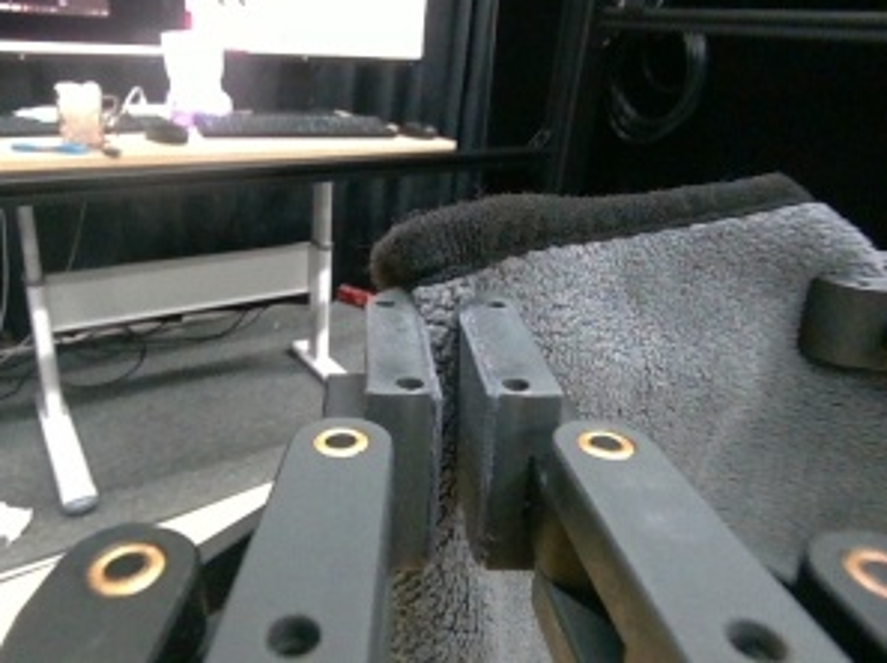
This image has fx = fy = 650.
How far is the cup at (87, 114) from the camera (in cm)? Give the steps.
Physical size: about 8.2 cm
Edges: (61, 114), (111, 114)
Size in the image = 111 - 61 = 50 px
Distance from the camera = focal length * physical size / size in the image = 650 * 8.2 / 50 = 106.6 cm
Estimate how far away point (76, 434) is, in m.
1.570
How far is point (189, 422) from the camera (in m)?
1.652
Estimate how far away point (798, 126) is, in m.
1.117
